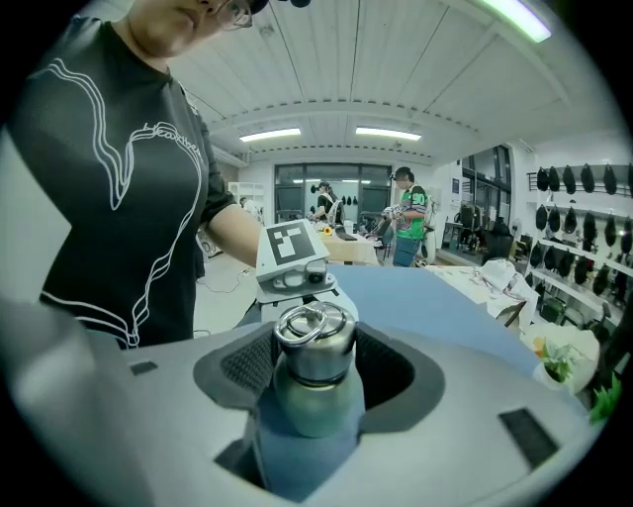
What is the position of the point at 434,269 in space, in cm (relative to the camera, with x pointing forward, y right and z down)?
(92.5, 87.7, 14.0)

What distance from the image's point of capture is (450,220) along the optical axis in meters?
3.492

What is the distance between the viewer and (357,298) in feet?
1.239

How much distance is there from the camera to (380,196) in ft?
13.236

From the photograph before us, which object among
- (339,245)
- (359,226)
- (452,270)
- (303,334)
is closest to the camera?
(303,334)

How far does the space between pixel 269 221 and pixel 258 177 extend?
54.25 inches

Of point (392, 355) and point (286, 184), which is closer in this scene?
point (392, 355)

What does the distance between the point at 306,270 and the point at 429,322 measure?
308 millimetres

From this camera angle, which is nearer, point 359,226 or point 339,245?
point 339,245

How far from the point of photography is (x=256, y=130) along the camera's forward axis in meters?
2.523

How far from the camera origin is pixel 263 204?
422.0 centimetres

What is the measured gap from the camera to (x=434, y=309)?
30.0cm

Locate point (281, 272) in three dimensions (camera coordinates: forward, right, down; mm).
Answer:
(164, -39, 25)

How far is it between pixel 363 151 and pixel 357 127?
172.5 cm

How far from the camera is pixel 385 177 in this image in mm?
3872

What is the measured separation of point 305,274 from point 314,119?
3.263m

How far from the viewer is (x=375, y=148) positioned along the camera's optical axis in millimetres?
3311

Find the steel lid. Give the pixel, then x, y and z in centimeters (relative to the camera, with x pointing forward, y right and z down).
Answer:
[315, 343], at (8.7, -0.1, 5.9)
